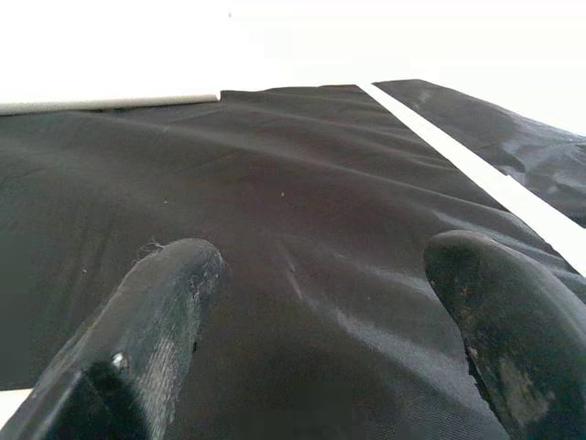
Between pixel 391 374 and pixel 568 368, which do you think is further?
pixel 391 374

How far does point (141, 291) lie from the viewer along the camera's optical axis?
67 mm

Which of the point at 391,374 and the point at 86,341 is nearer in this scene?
the point at 86,341

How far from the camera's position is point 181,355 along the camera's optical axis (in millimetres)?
73

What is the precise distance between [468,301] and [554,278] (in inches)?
0.68

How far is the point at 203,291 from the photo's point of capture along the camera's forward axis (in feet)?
0.275

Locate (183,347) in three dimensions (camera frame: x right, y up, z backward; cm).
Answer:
(-2.2, -2.6, -7.4)

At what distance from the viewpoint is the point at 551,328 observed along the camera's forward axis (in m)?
0.061

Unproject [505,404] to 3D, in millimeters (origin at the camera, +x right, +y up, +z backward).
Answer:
(39, -35, -68)

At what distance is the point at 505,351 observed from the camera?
68 mm

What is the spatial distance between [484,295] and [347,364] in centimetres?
8.1

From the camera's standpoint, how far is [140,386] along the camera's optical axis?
2.33 inches

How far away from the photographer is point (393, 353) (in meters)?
0.146

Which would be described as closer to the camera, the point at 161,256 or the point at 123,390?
the point at 123,390

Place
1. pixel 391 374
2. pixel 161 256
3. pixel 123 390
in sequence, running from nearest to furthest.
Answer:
pixel 123 390 < pixel 161 256 < pixel 391 374

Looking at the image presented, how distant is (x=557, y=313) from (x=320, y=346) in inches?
3.89

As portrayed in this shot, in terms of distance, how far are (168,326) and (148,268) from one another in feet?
0.044

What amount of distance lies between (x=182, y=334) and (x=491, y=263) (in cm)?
6.4

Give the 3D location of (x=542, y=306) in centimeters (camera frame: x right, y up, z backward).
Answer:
(4.3, -1.6, -6.3)

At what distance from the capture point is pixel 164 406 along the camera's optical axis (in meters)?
0.066

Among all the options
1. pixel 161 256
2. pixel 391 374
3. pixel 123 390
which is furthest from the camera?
pixel 391 374

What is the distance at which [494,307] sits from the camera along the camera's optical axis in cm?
7.1

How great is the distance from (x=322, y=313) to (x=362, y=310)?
0.018 m
